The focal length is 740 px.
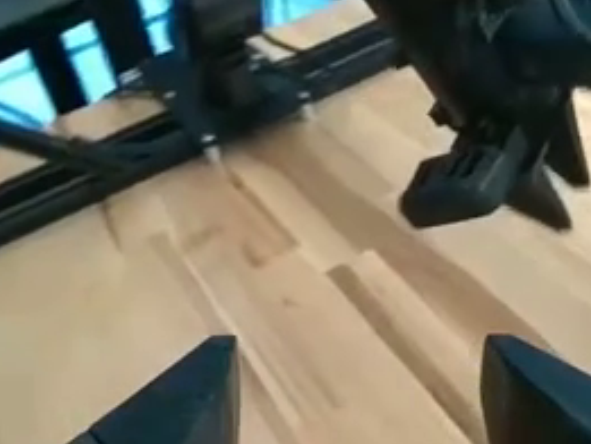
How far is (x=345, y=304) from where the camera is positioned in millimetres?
556

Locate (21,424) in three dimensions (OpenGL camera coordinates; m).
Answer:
(-0.198, -0.147, -0.531)

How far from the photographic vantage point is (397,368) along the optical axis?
50.3 cm

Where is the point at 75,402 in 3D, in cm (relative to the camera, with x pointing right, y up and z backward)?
(-16.1, -13.2, -53.7)

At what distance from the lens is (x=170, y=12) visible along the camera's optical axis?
0.683m

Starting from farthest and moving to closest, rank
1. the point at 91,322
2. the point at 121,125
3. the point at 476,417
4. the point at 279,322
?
1. the point at 121,125
2. the point at 91,322
3. the point at 279,322
4. the point at 476,417

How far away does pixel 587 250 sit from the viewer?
54.9 centimetres

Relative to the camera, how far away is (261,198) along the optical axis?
67.5cm

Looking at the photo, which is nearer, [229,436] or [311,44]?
[229,436]

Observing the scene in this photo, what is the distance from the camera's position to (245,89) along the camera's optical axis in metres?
0.731

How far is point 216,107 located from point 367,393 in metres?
0.364

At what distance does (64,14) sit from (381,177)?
55.6cm

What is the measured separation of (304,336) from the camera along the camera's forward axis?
540mm

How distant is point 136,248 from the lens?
2.155ft

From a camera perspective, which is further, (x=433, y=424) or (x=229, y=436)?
(x=433, y=424)

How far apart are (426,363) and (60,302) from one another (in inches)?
12.39

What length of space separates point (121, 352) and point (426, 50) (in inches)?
13.23

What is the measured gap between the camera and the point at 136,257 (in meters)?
0.646

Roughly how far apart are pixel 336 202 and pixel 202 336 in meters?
0.173

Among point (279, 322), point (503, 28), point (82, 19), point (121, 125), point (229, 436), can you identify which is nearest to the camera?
point (229, 436)

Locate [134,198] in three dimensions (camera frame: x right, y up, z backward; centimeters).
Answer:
(-15.5, 2.3, -71.4)

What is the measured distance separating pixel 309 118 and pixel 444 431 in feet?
1.273
